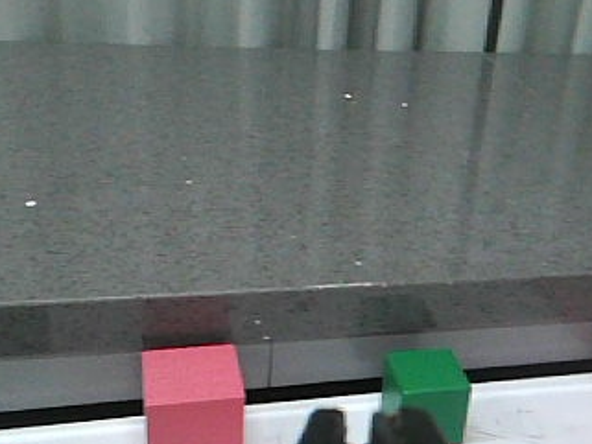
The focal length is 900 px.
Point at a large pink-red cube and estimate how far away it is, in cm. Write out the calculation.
Pixel: (196, 397)
Edges: (146, 415), (242, 410)
Apparent size = sqrt((242 - 146)^2 + (415 - 410)^2) = 96 px
Actual size ≈ 5.6 cm
Depth = focal length * actual size / apparent size = 900 * 5.6 / 96 = 52.5 cm
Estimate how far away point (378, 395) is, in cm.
66.5
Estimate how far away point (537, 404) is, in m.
0.666
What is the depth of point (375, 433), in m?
0.117
